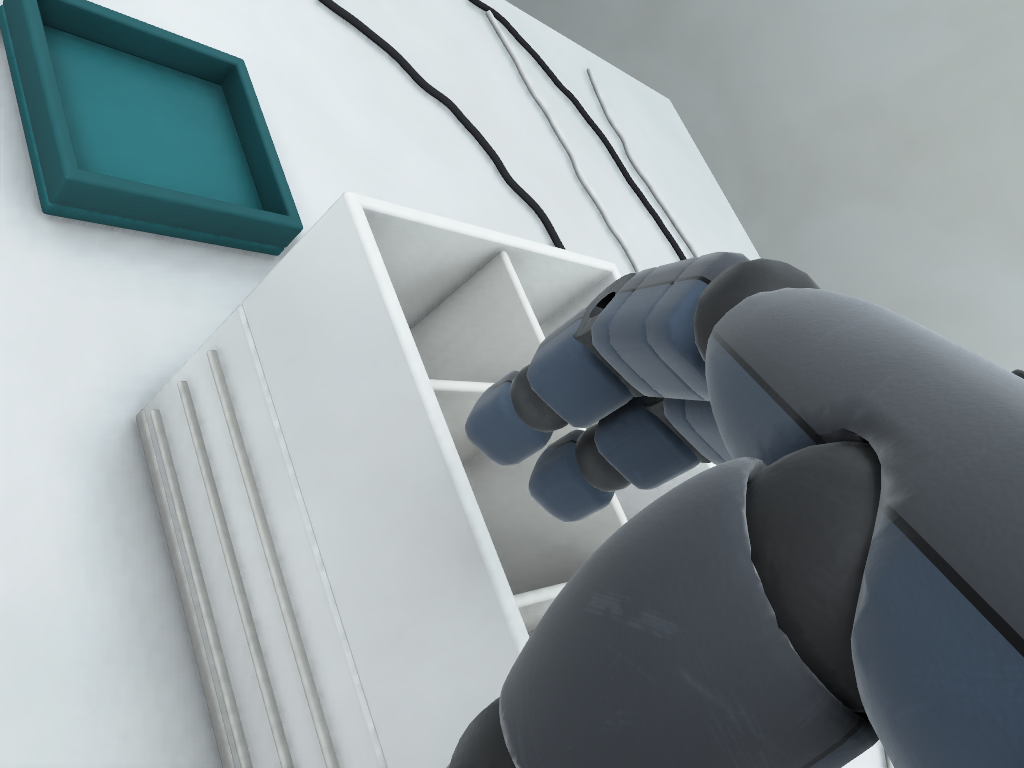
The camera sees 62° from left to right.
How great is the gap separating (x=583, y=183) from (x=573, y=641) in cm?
83.9

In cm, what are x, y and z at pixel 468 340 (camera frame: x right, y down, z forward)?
(-1.8, -1.8, 36.2)

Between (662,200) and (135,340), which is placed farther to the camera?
(662,200)

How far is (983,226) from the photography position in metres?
1.255

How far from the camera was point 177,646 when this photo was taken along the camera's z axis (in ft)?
1.098

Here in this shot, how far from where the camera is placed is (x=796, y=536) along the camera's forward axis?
6.9 centimetres

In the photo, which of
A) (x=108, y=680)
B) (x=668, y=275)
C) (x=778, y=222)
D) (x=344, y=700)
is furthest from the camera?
(x=778, y=222)

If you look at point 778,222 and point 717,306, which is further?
point 778,222

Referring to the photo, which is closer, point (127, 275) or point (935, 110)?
point (127, 275)

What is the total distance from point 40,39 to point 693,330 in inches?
16.36

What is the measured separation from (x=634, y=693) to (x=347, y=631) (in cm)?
22.4

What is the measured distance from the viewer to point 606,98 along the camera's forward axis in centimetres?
110.1

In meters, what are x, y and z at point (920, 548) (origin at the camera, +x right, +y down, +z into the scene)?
(0.029, 0.012, 0.060)

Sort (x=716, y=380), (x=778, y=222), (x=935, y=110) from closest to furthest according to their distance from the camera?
(x=716, y=380) < (x=935, y=110) < (x=778, y=222)

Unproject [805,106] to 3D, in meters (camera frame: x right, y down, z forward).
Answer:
(0.491, -0.464, 1.429)

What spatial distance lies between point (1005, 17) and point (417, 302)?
4.150 feet

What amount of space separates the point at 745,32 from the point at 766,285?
61.48 inches

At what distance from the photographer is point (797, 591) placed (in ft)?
0.222

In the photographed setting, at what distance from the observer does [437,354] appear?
374 millimetres

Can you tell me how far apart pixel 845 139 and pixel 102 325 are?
1.289 meters

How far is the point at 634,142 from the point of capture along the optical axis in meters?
1.088

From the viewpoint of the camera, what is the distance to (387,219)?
304 mm

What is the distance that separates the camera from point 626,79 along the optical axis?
3.985 feet
